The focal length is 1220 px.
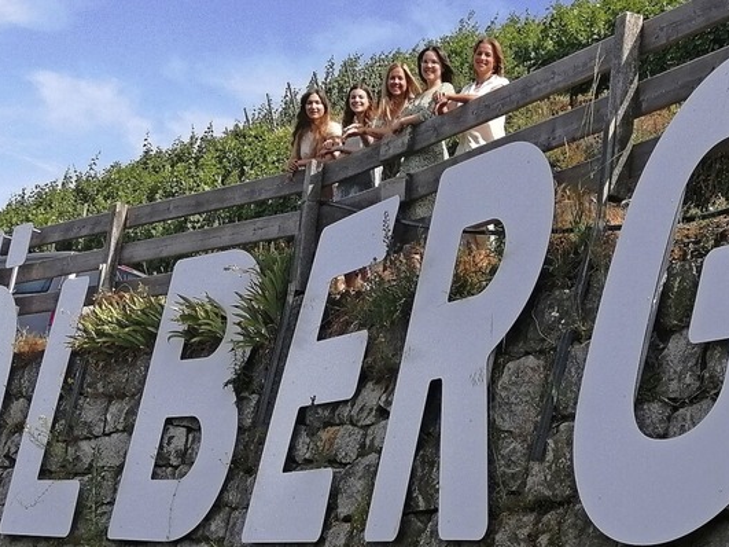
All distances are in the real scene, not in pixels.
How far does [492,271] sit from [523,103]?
0.96 m

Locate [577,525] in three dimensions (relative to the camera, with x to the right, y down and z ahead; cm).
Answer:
(90, 107, 515)

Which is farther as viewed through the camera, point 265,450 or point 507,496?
point 265,450

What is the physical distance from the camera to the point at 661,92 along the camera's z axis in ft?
18.8

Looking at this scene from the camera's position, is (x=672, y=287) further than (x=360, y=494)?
No

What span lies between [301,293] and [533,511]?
265 cm

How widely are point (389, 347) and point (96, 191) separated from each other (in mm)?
11704

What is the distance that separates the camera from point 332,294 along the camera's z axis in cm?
740

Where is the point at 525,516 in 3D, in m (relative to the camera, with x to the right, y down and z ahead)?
(0.72, 1.08, 5.43)

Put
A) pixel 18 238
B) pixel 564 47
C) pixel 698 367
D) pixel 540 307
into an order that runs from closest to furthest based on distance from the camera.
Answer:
1. pixel 698 367
2. pixel 540 307
3. pixel 18 238
4. pixel 564 47

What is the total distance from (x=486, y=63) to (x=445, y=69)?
0.54 meters

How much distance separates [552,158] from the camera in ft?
23.1

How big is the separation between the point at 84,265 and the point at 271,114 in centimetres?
946

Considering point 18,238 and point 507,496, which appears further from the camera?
point 18,238

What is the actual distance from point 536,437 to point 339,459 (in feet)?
4.97

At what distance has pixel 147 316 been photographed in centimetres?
867

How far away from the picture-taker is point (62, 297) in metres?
9.52

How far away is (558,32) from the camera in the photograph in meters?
13.7

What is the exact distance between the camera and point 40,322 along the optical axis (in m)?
11.1

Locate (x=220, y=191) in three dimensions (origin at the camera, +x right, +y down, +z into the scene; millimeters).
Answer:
(-1022, -579, 8675)

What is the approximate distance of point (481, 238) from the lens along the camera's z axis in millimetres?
6623

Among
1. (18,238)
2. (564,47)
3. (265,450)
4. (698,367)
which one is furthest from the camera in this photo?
(564,47)

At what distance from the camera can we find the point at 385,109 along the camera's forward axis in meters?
7.77
